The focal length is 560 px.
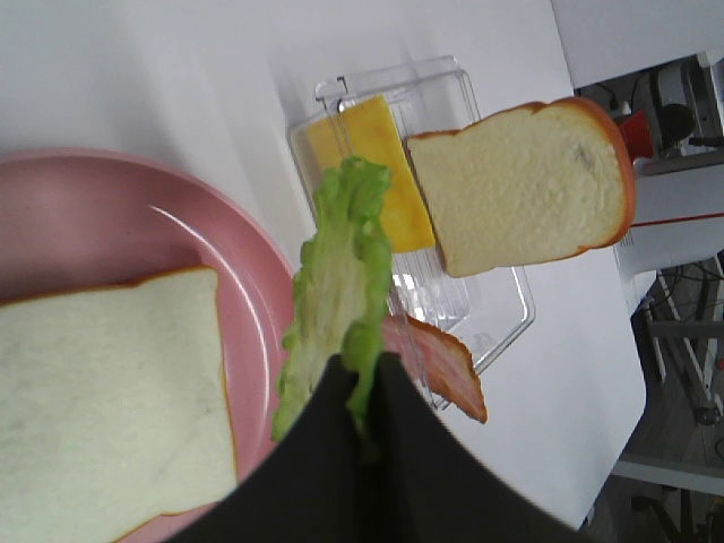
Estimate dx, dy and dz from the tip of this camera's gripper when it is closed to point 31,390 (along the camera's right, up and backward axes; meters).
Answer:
(-0.116, -0.019, -0.079)

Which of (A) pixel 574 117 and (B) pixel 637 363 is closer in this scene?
(A) pixel 574 117

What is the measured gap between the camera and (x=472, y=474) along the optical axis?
0.241 ft

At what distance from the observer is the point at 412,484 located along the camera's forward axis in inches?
2.79

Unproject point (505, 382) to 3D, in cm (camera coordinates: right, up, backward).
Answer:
(12.1, -11.4, -46.8)

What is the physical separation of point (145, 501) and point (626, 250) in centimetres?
183.3

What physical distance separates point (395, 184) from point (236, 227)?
3.17 inches

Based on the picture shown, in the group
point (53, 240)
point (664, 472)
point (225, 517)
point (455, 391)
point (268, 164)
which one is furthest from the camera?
point (664, 472)

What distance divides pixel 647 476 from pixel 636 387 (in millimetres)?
1686

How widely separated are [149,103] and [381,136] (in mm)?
113

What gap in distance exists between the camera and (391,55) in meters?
0.404

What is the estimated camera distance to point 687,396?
322.2cm

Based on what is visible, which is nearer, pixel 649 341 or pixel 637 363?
pixel 637 363

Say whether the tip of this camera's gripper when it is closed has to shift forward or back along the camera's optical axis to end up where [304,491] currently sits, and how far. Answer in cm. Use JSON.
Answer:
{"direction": "back", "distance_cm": 5.1}

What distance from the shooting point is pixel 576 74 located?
0.615m

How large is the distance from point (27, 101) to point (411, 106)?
0.246m

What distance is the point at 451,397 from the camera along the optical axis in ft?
0.966

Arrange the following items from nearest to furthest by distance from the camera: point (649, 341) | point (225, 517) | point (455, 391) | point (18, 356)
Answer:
point (225, 517) → point (18, 356) → point (455, 391) → point (649, 341)

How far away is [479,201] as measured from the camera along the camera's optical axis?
37.5 cm

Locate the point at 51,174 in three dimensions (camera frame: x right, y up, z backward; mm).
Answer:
(-119, 28, -217)

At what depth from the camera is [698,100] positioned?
114.15 inches

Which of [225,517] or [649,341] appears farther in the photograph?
[649,341]

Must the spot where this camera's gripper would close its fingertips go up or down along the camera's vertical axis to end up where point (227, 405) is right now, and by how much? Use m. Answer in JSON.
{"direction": "down", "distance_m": 0.041}

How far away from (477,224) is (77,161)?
0.251m

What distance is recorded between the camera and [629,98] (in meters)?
2.772

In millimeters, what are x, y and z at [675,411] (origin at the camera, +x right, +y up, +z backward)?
(1722, -897, -3074)

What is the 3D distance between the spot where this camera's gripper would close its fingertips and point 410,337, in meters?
0.191
